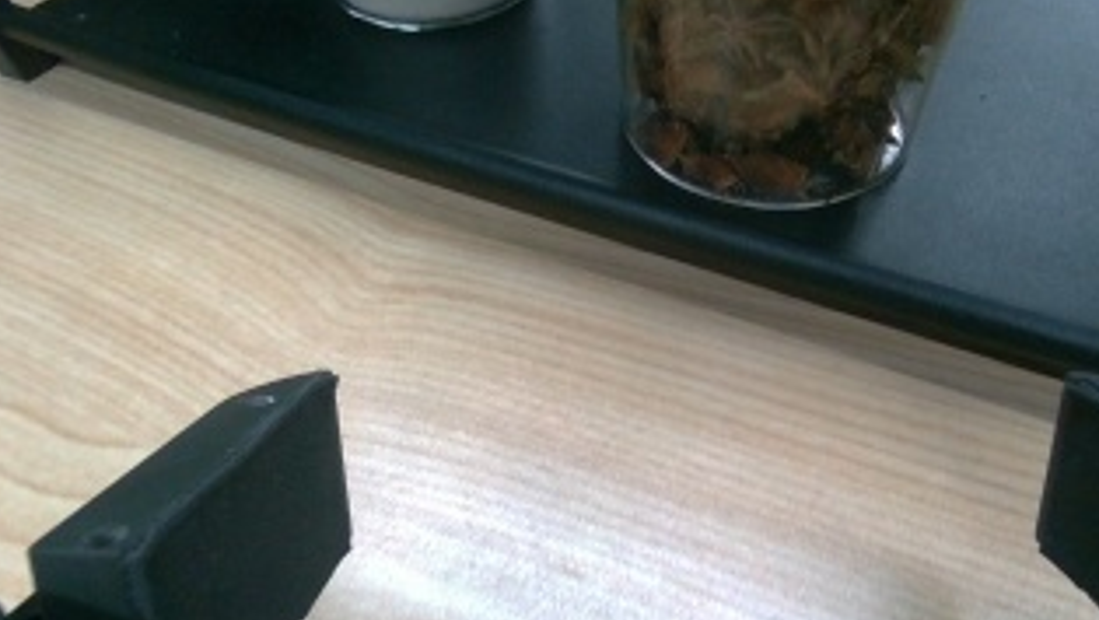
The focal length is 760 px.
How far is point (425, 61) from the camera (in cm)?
17.8
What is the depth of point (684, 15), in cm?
13.0
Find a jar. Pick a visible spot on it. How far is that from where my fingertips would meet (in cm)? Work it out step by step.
Where the fingertips would meet: pixel (689, 394), depth ~ 11.2 cm
Jar: pixel (782, 22), depth ~ 12.4 cm
Ahead = object depth - fingertip depth = 12.4 - 11.2 = 1.2 cm
Right of the fingertips ~ 1.6 cm
Down from the fingertips ~ -6.0 cm
Straight-line distance = sqrt(ahead**2 + right**2 + down**2) = sqrt(1.2**2 + 1.6**2 + (-6.0)**2) = 6.3 cm
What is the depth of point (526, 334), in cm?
14.3
